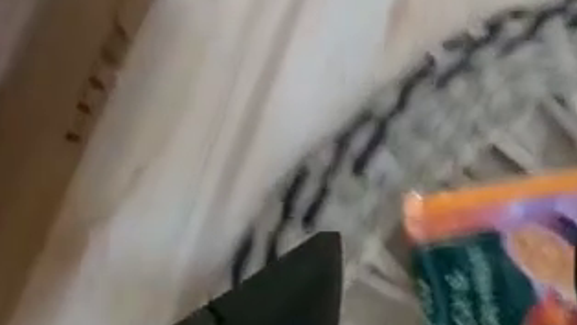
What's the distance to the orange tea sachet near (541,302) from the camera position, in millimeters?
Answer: Depth: 143 millimeters.
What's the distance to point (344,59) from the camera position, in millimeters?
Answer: Depth: 163 millimeters.
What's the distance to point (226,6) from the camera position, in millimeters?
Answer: Depth: 166 millimeters.
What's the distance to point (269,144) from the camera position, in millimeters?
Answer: Depth: 161 millimeters.
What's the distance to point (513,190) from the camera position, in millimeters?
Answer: Depth: 148 millimeters.
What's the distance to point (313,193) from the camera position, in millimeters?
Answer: Depth: 155 millimeters.
